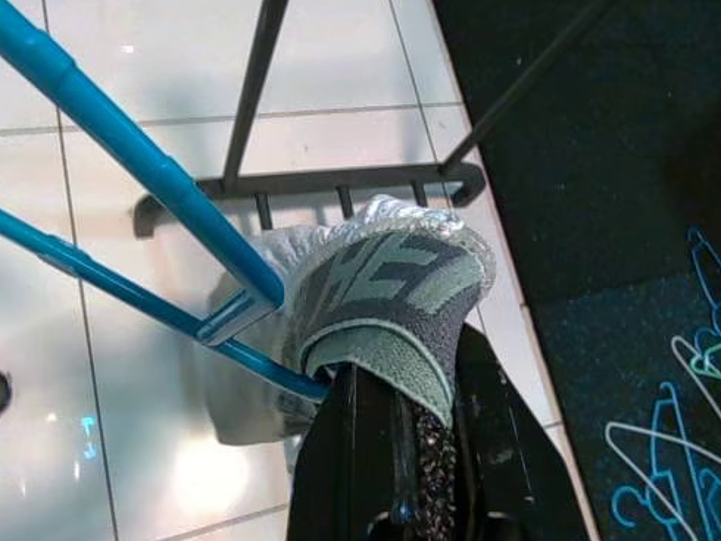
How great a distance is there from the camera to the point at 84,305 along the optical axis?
772 mm

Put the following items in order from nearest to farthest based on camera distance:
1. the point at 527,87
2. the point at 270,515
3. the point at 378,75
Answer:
1. the point at 527,87
2. the point at 270,515
3. the point at 378,75

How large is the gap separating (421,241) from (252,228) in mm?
766

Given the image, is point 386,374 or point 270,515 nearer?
point 386,374

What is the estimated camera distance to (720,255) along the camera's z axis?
3.430 feet

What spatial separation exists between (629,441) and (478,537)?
0.959m

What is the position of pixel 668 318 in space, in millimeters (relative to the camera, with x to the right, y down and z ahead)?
(511, 79, 983)

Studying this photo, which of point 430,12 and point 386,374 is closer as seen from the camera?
point 386,374

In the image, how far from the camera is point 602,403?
0.914 metres

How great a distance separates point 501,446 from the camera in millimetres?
72

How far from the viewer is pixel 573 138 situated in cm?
102.3

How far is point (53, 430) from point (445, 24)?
0.859m

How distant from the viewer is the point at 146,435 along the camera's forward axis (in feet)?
2.494

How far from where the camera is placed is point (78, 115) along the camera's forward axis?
6.9 centimetres

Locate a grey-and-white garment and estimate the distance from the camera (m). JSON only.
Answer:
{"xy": [383, 296], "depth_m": 0.090}

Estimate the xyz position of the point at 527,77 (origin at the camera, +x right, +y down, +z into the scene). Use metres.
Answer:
(0.176, -0.204, 0.621)

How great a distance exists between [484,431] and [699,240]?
1.132 meters

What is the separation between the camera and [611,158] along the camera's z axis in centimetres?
103.4
